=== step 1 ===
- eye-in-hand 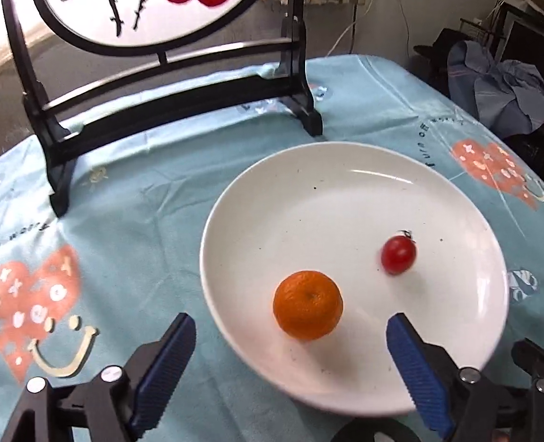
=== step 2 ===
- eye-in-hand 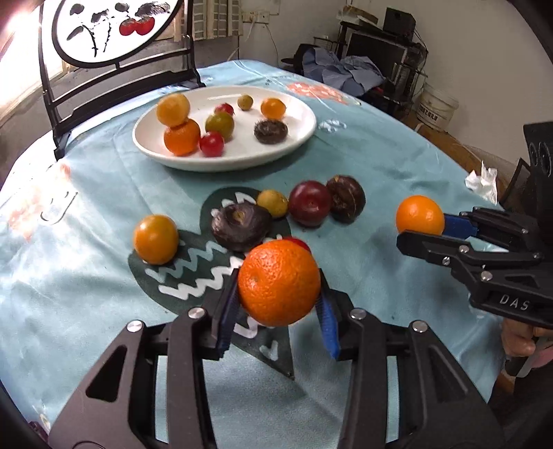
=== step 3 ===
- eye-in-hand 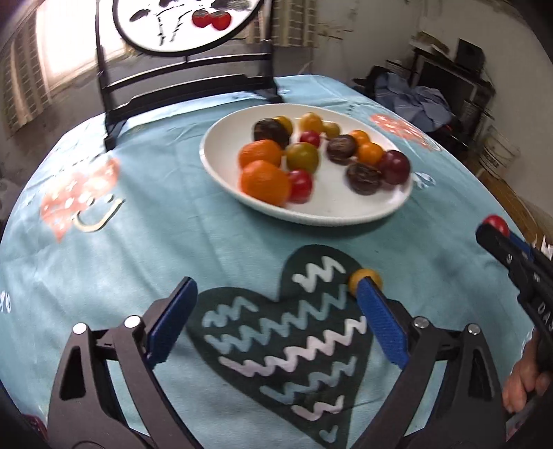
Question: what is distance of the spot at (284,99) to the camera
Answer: I'd estimate 422 millimetres.

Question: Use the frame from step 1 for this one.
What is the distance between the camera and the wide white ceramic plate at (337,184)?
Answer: It's about 291 millimetres away.

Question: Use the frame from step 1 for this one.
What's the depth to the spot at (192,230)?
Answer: 265 millimetres.

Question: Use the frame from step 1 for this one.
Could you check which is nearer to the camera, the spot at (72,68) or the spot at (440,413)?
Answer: The nearer one is the spot at (440,413).

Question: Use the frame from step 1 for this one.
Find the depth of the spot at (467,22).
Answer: Looks like 867 millimetres.

